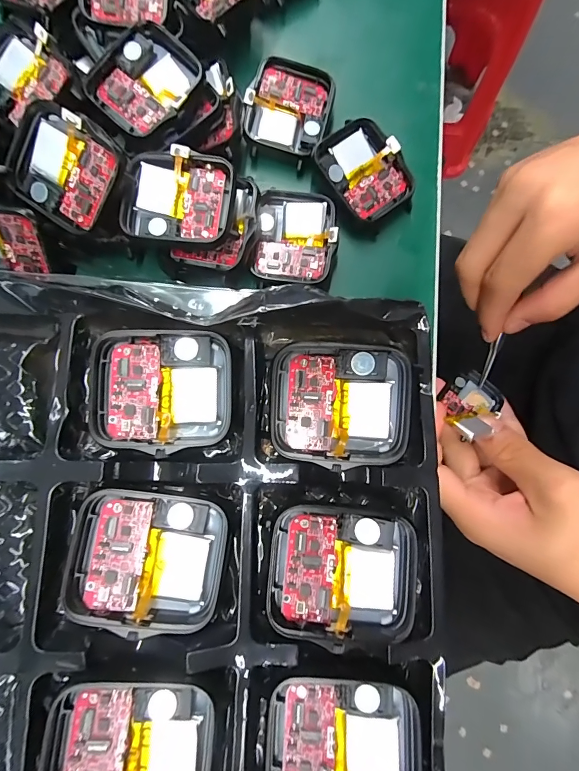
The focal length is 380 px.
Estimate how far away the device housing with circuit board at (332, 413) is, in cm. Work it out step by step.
Endpoints: (270, 405), (410, 405)
True size ≈ 4.3 cm
Size in the image = 410 − 270 = 140 px
Distance from the camera = focal length × true size ÷ size in the image = 380 × 4.3 ÷ 140 = 11.7 cm
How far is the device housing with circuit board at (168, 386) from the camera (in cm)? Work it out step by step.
Endpoints: (88, 393), (231, 393)
True size ≈ 4.5 cm
Size in the image = 231 − 88 = 143 px
Distance from the camera = focal length × true size ÷ size in the image = 380 × 4.5 ÷ 143 = 12.0 cm
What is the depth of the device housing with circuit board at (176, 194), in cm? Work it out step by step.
Endpoints: (122, 194), (233, 194)
True size ≈ 4.3 cm
Size in the image = 233 − 122 = 111 px
Distance from the camera = focal length × true size ÷ size in the image = 380 × 4.3 ÷ 111 = 14.7 cm
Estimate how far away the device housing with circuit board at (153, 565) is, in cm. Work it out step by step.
Endpoints: (65, 565), (222, 565)
True size ≈ 4.6 cm
Size in the image = 222 − 65 = 157 px
Distance from the camera = focal length × true size ÷ size in the image = 380 × 4.6 ÷ 157 = 11.1 cm
